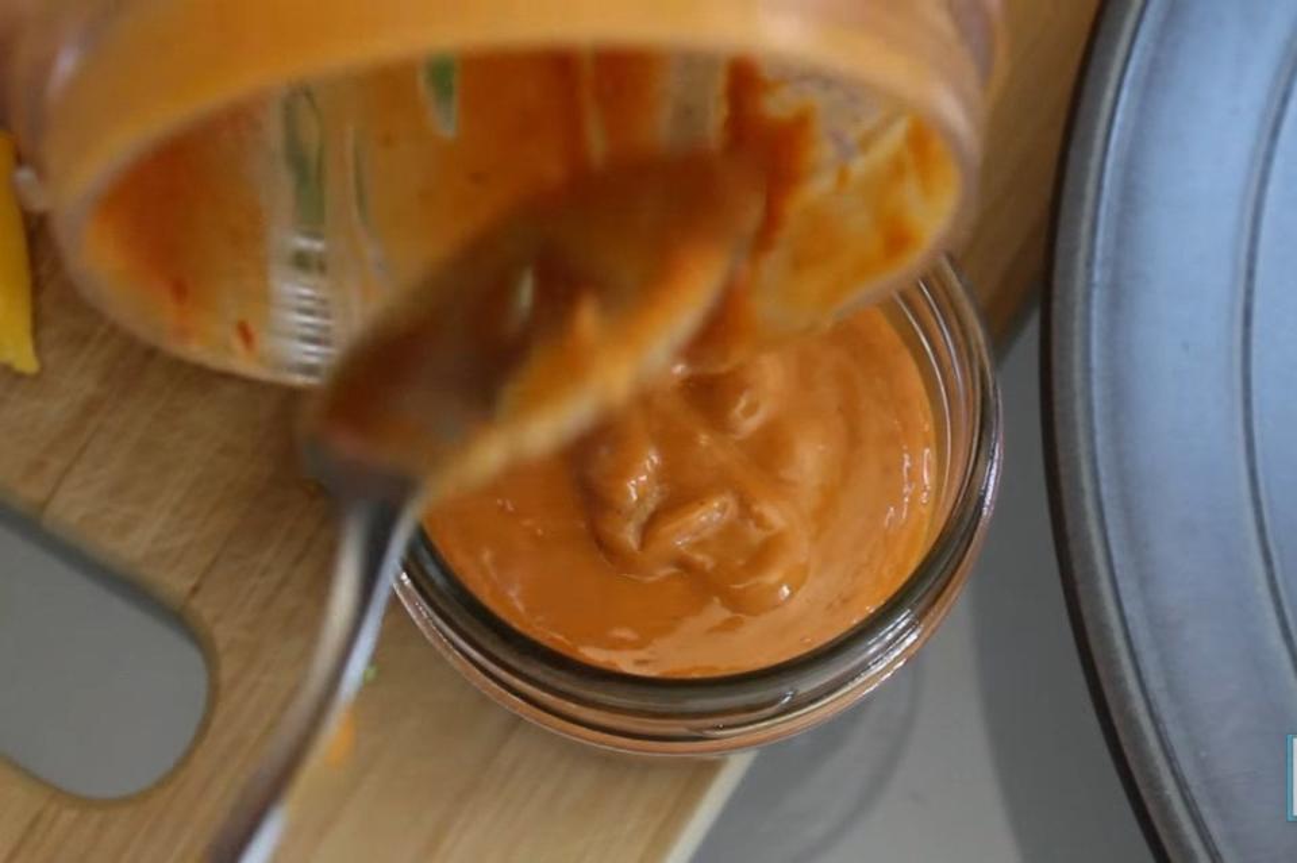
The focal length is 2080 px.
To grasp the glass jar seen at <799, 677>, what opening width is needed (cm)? 7.4 centimetres
